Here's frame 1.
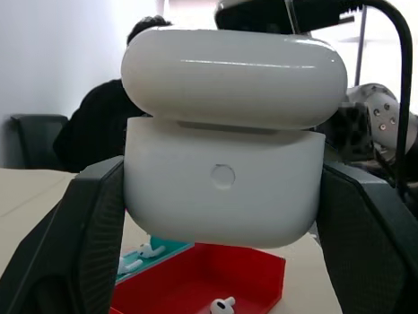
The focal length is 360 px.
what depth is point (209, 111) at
8.0 centimetres.
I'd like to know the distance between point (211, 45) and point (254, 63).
1.1 centimetres.
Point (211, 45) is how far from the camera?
7.8 centimetres.
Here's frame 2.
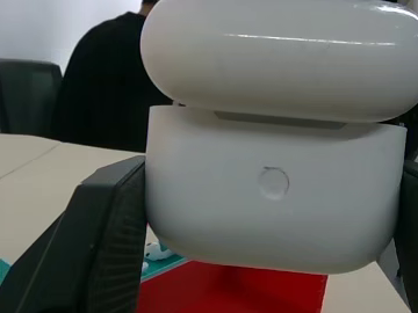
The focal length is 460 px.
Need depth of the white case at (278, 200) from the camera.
8.7 centimetres.
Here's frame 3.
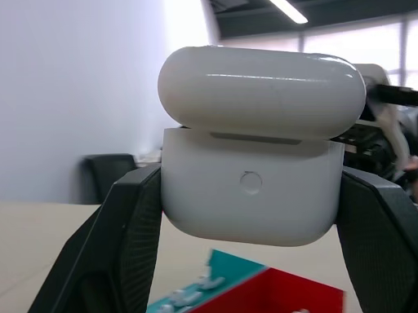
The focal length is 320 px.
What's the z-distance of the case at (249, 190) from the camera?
8.8 centimetres.
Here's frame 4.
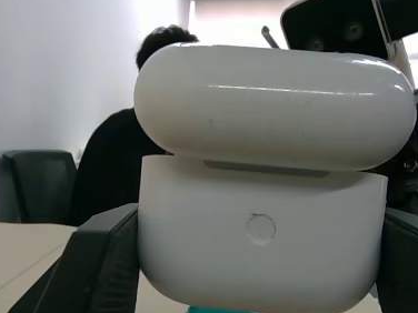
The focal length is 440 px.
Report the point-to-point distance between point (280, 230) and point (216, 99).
2.9 centimetres.
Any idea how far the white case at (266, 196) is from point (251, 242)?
1.0 centimetres.
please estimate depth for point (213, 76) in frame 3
7.6 centimetres.
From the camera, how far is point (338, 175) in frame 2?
8.5 centimetres.
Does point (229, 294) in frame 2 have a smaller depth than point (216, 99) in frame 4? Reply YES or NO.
NO.
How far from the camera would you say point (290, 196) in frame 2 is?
8.6 centimetres.
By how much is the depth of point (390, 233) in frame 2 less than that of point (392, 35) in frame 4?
8.8 centimetres.
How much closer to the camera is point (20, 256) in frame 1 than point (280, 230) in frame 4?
2.4 centimetres.
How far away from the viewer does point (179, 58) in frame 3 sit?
7.9 centimetres.
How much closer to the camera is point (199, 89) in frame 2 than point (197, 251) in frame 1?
24.3 centimetres.
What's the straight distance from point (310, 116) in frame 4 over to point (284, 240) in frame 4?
2.5 centimetres.
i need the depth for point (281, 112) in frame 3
7.6 centimetres.
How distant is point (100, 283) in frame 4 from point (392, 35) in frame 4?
15.8 centimetres.
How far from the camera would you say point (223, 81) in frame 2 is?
8.0 centimetres.
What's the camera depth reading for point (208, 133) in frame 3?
8.8 centimetres.
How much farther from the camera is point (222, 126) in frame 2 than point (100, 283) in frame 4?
2.0 centimetres.
